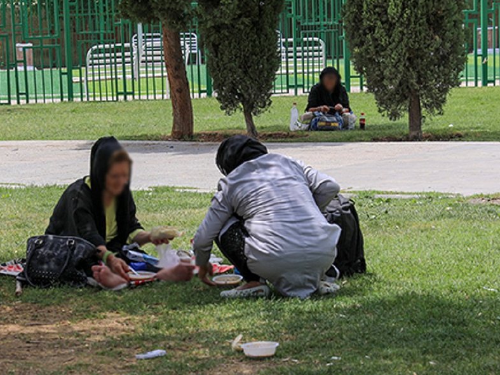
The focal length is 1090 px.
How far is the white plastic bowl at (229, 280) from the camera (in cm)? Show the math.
Endpoints: (212, 280), (242, 280)
True span: about 17.1 cm
Span in pixels = 242 - 212 = 30 px
Depth = focal length * true span / span in pixels = 1090 * 17.1 / 30 = 621.3 cm
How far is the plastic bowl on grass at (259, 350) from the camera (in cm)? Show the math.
Endpoints: (240, 346), (278, 346)
True span: about 16.6 cm
Span in pixels = 278 - 240 = 38 px
Depth = focal length * true span / span in pixels = 1090 * 16.6 / 38 = 476.2 cm
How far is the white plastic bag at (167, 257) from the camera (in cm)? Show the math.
Endpoints: (167, 243), (167, 268)
True span: about 13.9 cm
Span in pixels = 268 - 243 = 25 px
Depth = focal length * true span / span in pixels = 1090 * 13.9 / 25 = 606.0 cm
